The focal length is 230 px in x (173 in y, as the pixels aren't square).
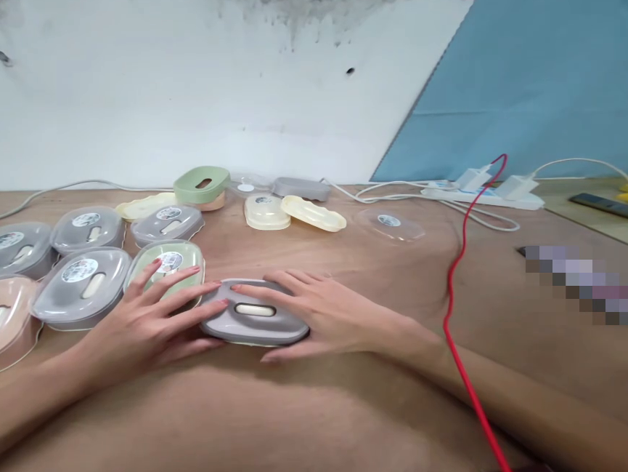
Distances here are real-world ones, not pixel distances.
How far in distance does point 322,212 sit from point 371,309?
27.2 centimetres

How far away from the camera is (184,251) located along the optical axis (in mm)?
291

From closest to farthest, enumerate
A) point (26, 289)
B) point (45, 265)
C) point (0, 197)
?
point (26, 289), point (45, 265), point (0, 197)

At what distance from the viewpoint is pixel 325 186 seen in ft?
1.796

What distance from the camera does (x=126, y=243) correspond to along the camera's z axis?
0.333 metres

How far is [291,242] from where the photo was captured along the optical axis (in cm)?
42.7

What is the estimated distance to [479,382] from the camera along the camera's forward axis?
0.245 m

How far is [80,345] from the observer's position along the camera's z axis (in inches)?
6.89

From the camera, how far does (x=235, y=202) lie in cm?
49.2

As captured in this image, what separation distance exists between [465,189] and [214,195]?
23.77 inches

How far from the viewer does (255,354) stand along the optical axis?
0.254 m

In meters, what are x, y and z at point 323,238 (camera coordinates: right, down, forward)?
(0.014, 0.006, 0.455)

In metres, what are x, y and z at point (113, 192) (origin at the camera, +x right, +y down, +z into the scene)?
(-0.462, -0.136, 0.434)

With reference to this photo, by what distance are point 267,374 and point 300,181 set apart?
442 millimetres

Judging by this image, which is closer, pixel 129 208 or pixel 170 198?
pixel 129 208

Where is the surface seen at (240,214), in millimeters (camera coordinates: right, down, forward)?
(-154, -60, 463)

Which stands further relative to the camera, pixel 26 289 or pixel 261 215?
pixel 261 215

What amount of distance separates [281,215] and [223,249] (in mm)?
154

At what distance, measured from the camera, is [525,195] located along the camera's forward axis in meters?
0.685

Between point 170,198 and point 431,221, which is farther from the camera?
point 431,221

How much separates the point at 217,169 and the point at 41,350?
454mm

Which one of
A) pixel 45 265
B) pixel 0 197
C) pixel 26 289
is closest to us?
pixel 26 289

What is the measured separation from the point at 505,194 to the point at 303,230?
514mm
